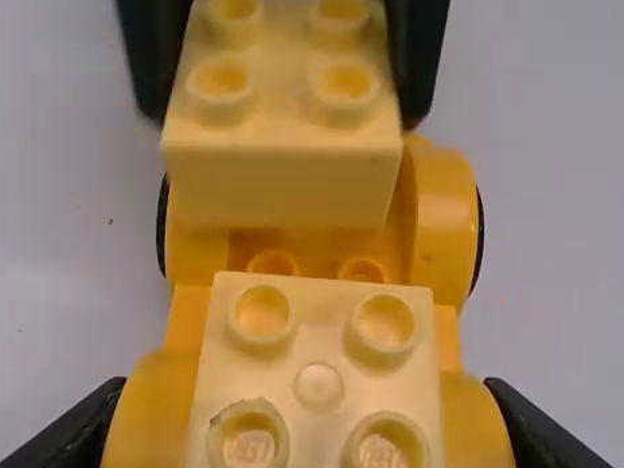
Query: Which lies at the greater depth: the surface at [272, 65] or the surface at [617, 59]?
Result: The surface at [617, 59].
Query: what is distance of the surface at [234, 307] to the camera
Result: 71 millimetres.
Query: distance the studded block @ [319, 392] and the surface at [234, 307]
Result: 16 millimetres.
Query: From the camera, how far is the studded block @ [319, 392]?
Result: 66 millimetres.
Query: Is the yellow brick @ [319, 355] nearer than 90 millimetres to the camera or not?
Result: Yes.
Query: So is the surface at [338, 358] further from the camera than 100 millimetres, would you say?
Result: No.
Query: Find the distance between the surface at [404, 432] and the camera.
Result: 63 millimetres.
